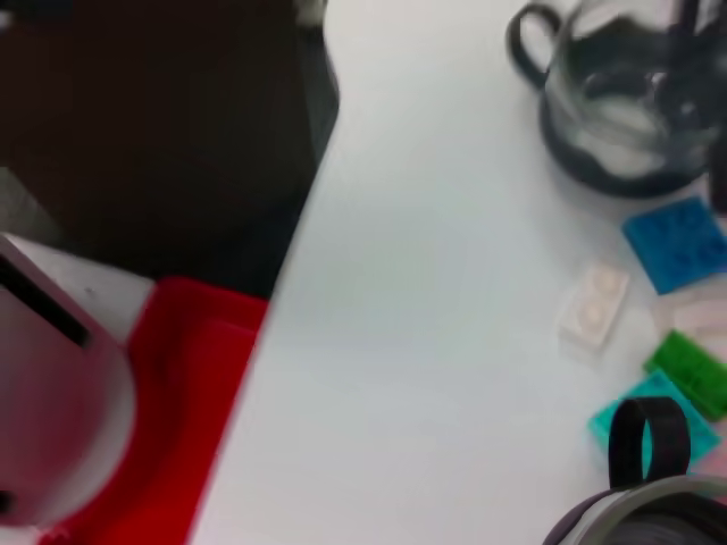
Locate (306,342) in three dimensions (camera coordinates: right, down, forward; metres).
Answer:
(-0.025, 0.026, 0.269)

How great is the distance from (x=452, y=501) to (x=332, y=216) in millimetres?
123

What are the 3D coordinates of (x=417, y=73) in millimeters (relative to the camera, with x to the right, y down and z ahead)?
(21, -93, 315)

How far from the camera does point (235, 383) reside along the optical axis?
750 millimetres

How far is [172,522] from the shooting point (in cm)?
70.1

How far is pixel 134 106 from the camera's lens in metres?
0.757

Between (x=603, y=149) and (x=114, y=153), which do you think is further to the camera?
(x=114, y=153)

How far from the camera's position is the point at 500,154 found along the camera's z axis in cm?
29.8

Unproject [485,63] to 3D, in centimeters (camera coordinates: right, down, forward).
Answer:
(5.2, -9.7, 31.6)

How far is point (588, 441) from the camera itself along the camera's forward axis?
0.253 metres

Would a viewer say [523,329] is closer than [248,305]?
Yes

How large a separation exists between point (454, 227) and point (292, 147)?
72.6 centimetres

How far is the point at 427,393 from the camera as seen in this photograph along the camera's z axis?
10.26 inches

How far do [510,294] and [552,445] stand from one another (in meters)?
0.060

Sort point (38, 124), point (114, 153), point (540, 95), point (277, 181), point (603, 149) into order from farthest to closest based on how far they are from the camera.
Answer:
point (277, 181)
point (114, 153)
point (38, 124)
point (540, 95)
point (603, 149)

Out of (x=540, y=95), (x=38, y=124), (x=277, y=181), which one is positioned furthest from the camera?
(x=277, y=181)

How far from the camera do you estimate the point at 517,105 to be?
30.7cm

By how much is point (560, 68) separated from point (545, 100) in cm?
1.7

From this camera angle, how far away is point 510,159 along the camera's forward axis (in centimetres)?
29.7

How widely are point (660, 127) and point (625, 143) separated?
6.2cm

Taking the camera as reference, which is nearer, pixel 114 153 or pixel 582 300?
pixel 582 300

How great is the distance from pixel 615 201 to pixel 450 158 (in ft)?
0.232

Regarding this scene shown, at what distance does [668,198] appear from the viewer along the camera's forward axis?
28.5 cm
